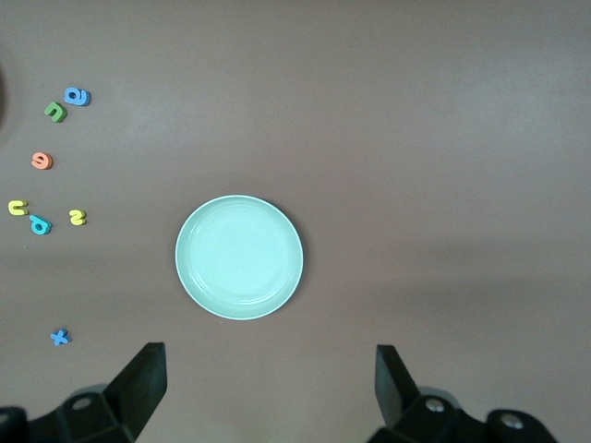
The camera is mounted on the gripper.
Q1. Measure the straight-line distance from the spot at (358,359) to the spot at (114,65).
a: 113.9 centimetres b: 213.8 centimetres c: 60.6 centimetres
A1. c

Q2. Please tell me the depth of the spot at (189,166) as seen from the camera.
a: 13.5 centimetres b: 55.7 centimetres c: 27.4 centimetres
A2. b

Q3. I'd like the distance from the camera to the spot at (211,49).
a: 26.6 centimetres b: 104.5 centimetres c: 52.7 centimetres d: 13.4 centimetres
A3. c

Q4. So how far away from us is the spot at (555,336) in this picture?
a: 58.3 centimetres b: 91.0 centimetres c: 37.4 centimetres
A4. a

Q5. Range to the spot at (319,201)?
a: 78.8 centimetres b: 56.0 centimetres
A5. b

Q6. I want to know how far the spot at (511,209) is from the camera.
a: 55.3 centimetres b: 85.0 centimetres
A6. a

